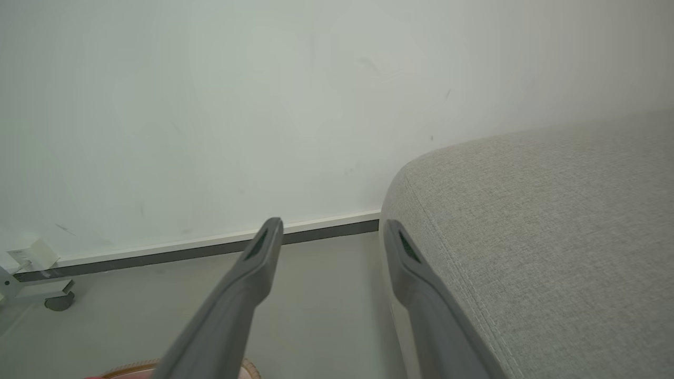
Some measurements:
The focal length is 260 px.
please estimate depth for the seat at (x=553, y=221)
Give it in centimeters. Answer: 19.7
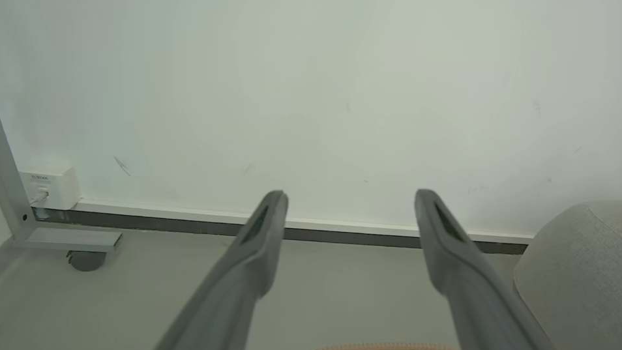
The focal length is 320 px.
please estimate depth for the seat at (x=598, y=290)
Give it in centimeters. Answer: 43.9
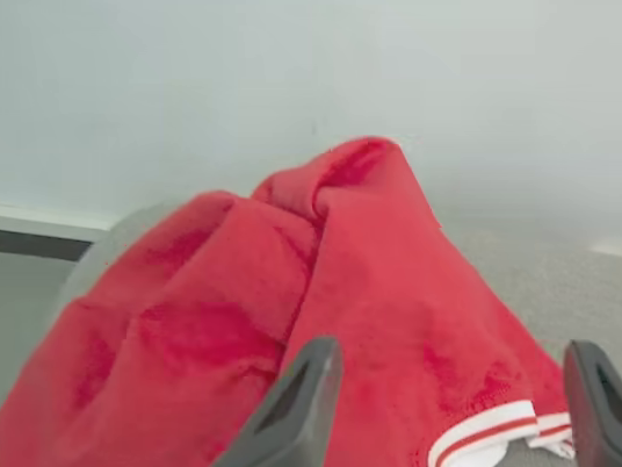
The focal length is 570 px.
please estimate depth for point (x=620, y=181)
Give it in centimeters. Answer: 57.5
